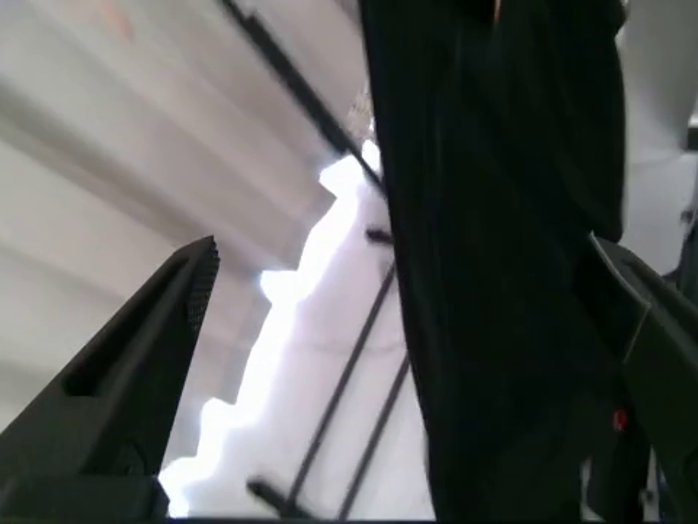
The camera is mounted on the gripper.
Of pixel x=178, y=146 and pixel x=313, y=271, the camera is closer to pixel x=178, y=146.
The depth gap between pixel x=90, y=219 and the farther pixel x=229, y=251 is 1 foot.
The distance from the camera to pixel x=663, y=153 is 4 feet.
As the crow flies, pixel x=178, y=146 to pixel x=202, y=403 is 2 feet.
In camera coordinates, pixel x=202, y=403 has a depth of 4 feet.
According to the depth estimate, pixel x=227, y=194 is 4 feet from the camera.
